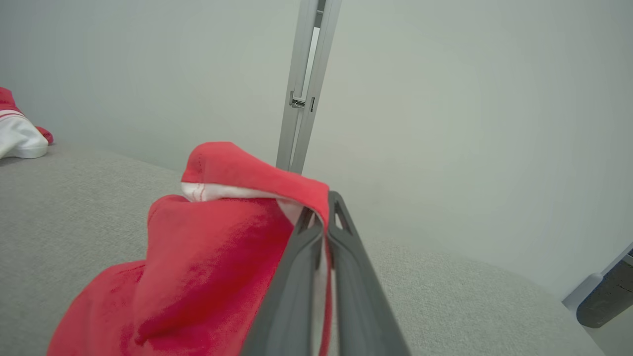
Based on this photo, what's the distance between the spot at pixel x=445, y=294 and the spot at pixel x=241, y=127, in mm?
Roughly 574 millimeters
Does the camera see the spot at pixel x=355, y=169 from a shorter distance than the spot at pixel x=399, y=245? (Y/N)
N
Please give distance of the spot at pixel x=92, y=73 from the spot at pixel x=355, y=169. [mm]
Roughly 769 millimeters
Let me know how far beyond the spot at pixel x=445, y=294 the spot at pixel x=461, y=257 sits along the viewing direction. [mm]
Roughly 101 millimeters
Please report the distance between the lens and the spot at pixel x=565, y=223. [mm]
Roughly 629 millimeters
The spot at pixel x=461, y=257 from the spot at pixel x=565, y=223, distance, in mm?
Roughly 470 millimeters
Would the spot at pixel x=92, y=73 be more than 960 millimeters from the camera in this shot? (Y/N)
N
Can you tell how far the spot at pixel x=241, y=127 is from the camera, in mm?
Roughly 651 millimeters
